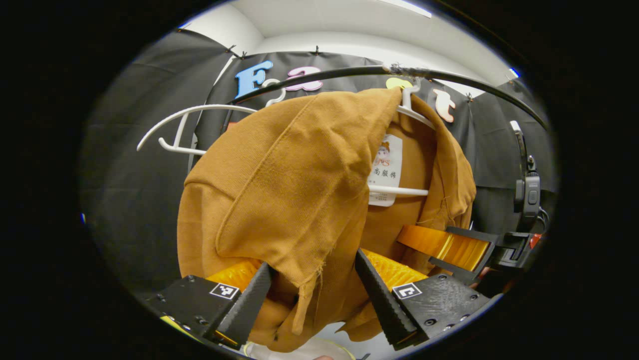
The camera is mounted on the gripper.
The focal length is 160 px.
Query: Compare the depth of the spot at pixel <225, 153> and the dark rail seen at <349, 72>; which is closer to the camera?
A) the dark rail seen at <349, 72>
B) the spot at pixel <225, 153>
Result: B
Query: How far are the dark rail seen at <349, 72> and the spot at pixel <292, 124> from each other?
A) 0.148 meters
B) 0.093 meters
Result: A
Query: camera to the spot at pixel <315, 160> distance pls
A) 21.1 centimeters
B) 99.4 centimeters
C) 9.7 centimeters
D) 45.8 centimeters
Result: C
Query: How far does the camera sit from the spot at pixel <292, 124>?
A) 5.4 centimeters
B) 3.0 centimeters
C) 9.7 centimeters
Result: C
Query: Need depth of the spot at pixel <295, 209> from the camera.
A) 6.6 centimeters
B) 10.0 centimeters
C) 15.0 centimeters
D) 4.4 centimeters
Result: B
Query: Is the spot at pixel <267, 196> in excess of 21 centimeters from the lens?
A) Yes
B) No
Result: B
